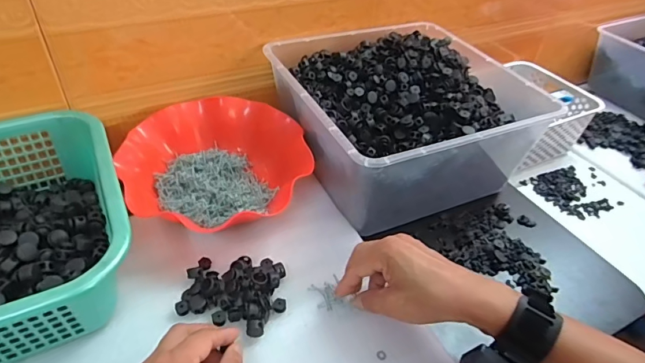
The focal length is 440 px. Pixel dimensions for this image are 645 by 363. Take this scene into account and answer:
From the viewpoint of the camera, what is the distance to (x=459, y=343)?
453 millimetres

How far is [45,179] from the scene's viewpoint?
1.845 feet

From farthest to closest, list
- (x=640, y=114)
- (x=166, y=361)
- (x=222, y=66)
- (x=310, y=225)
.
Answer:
(x=640, y=114) → (x=222, y=66) → (x=310, y=225) → (x=166, y=361)

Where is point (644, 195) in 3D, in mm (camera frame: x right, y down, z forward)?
(599, 26, 817)

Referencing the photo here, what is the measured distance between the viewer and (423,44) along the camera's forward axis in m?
0.66

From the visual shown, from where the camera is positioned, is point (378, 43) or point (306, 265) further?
point (378, 43)

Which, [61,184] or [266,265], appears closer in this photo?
[266,265]

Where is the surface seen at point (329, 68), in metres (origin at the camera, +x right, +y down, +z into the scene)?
(0.010, -0.160, 0.623)

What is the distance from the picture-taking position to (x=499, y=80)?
62.0 cm

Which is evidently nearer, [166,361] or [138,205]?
[166,361]

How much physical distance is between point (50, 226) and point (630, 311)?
0.61m

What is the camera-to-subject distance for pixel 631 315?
48.0 centimetres

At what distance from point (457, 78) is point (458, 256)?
0.828 ft

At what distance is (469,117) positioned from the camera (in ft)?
1.82

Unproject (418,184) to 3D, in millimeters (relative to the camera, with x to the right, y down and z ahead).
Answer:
(111, 4, 511)

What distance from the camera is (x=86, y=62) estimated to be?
53.9 cm

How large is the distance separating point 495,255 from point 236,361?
322 millimetres

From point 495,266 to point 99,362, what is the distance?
16.98 inches

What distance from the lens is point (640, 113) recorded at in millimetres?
1030

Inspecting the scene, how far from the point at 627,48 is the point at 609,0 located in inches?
16.06

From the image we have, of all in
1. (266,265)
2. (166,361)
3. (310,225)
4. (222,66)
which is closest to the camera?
(166,361)

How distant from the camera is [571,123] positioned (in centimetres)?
84.5

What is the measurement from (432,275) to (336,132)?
0.587 ft
